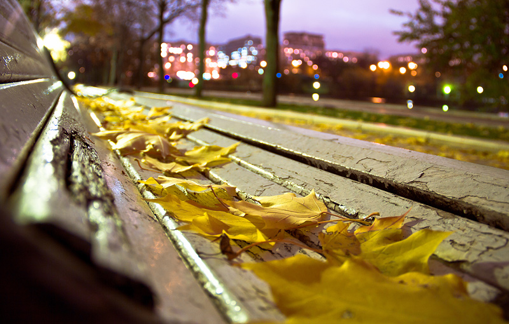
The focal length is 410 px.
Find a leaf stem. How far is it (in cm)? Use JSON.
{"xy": [273, 241], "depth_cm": 34.6}
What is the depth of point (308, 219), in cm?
38.3
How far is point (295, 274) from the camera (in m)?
0.300
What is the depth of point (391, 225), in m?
0.364
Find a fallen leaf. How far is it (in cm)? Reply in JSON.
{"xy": [214, 220], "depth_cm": 36.5}
